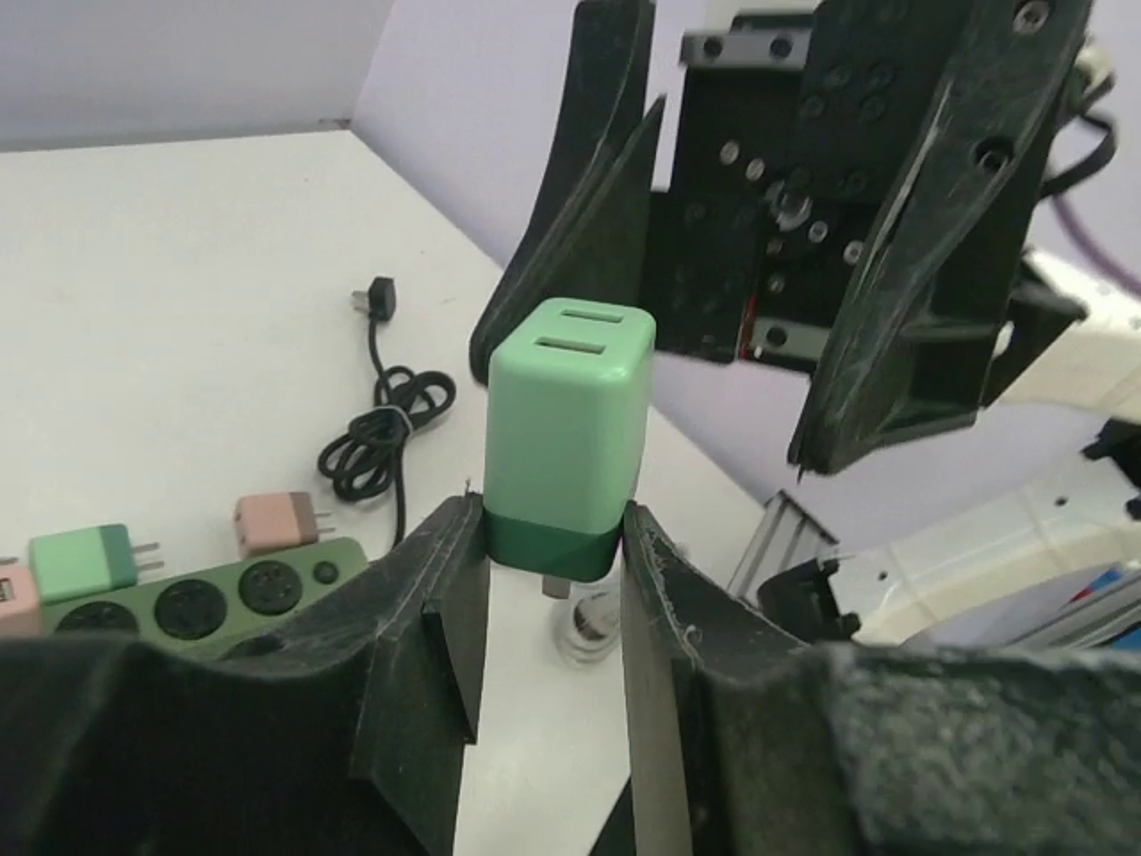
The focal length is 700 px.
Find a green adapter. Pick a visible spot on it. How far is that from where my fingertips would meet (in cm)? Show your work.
Where the fingertips would meet: pixel (556, 510), depth ≈ 15.0 cm
Green adapter: pixel (573, 373), depth ≈ 11.9 cm
Forward = object depth - fingertip depth = 11.9 - 15.0 = -3.1 cm
Right of the fingertips ≈ 0.4 cm
Down from the fingertips ≈ -2.7 cm
Straight-line distance = √(forward² + right² + down²) = √((-3.1)² + 0.4² + (-2.7)²) = 4.1 cm
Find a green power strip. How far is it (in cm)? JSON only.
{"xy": [200, 614], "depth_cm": 38.8}
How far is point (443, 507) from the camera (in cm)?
13.4
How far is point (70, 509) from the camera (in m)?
0.416
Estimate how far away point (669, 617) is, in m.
0.084
